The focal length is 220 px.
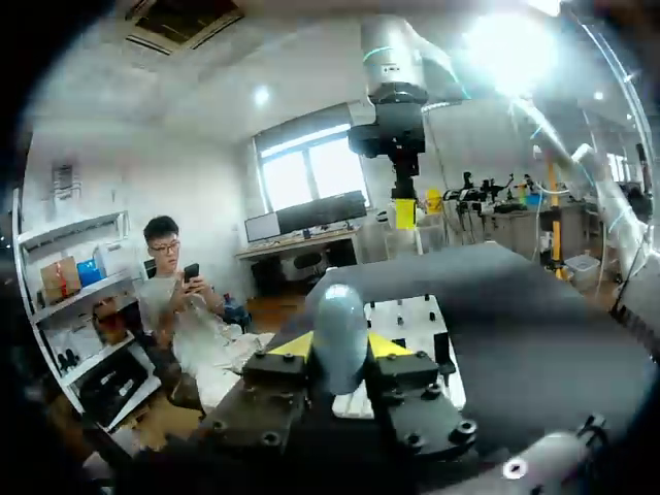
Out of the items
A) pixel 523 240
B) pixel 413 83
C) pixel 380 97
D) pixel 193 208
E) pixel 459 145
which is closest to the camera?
pixel 413 83

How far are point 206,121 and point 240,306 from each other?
236.2 centimetres

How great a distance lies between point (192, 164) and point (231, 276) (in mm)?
1543

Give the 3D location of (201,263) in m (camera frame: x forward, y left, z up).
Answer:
(2.131, 1.584, -0.130)

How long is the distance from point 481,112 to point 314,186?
264.2cm

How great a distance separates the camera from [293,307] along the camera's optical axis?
231.2 cm

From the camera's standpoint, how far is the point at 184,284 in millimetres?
711

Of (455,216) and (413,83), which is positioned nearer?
(413,83)

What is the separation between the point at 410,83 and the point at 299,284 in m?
2.993

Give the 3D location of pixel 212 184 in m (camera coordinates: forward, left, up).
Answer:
(2.404, 1.665, 0.895)

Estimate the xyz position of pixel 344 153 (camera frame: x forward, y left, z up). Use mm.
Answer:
(2791, -73, 1372)

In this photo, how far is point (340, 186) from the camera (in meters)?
2.905

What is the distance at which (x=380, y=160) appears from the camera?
2661 millimetres

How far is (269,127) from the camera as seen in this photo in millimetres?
2732

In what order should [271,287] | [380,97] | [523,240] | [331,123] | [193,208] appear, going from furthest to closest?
1. [271,287]
2. [331,123]
3. [193,208]
4. [523,240]
5. [380,97]

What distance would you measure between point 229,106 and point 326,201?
5.847 feet

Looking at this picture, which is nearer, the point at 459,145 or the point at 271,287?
the point at 459,145

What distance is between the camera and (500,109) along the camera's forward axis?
187.5 cm

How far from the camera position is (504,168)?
210.0 centimetres

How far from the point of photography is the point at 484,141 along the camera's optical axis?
2112 millimetres

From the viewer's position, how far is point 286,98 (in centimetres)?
217.5

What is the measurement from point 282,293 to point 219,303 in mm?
1892

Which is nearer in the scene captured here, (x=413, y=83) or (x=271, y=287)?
(x=413, y=83)
